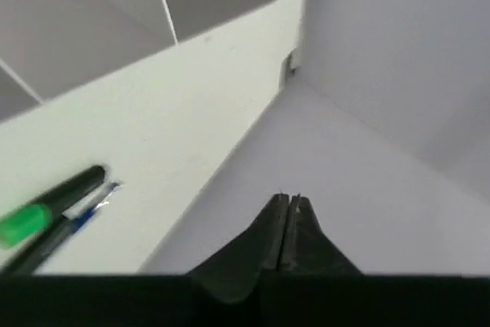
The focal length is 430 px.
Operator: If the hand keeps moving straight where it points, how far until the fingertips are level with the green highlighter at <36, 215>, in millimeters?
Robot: 95 millimeters
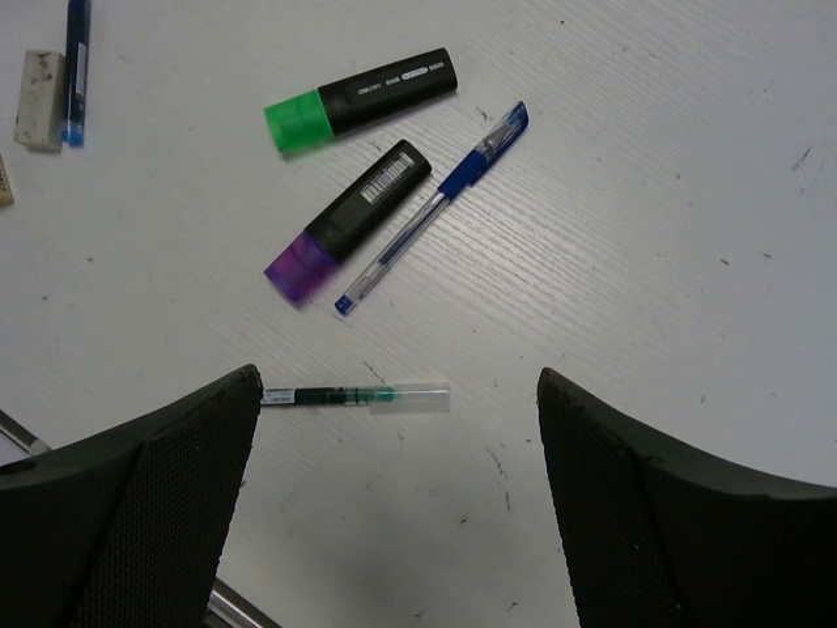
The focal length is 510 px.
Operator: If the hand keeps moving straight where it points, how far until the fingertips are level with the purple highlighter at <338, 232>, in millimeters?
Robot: 125 millimeters
